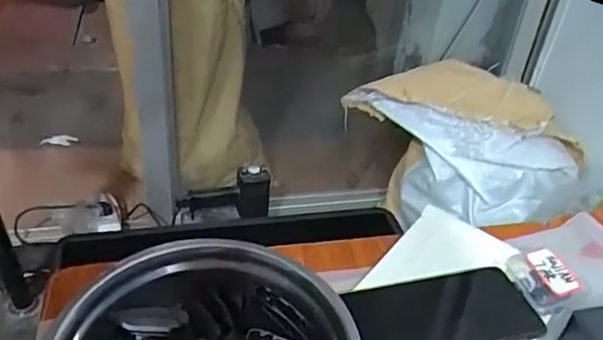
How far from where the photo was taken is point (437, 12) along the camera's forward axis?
131.6 centimetres

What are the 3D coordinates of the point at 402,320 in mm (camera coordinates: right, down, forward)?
(91, 135, 493)

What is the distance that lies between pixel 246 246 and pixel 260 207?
0.756 metres

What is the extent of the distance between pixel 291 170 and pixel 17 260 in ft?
2.295

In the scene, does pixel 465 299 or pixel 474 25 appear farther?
pixel 474 25

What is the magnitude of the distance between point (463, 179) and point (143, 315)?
812 millimetres

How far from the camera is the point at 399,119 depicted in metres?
1.146

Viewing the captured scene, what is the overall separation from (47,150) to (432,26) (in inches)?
42.71

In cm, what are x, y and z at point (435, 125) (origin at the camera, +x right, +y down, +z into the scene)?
(27.1, -9.0, 111.3)

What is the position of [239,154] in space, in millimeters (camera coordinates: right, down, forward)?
(-160, -39, 1406)

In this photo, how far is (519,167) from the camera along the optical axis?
105.8cm

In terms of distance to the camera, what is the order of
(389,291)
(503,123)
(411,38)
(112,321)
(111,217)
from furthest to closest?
(411,38), (111,217), (503,123), (389,291), (112,321)

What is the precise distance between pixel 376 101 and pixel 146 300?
0.810 meters

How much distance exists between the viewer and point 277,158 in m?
1.476

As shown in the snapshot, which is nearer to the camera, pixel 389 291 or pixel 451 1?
pixel 389 291

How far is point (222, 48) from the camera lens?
1.183 meters

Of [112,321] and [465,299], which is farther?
[465,299]

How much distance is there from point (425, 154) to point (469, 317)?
2.151ft

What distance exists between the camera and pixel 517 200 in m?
1.067

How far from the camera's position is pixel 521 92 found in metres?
1.089

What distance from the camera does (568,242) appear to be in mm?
552

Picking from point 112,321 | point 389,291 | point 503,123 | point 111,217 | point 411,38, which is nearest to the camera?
point 112,321

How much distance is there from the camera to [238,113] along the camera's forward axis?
1.358 metres
